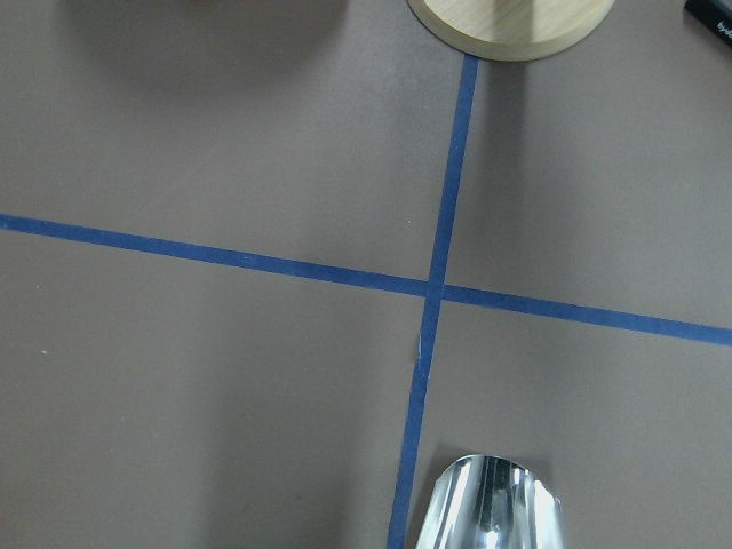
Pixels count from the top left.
Does the gap between the lens and the point at (405, 357) exceed 480 mm?
No.
please estimate depth for the point at (5, 159)
Report lengths in mm. Reply in plain English.
I'd estimate 360 mm.
Please tell me the depth of the point at (104, 113) as seen from the camera. Report lengths in mm. Reply in plain English.
Somewhere near 361 mm.
please estimate depth for the point at (103, 148)
Report lengths in mm. Reply in plain English.
Roughly 358 mm from the viewpoint.
Does the point at (626, 264) lie beyond 600 mm of the camera?
No.
Does the point at (381, 158) fall at a range of less than 800 mm from the camera?
Yes.
Say the depth of the point at (675, 426). Report lengths in mm. Reply in plain English.
That's 323 mm.
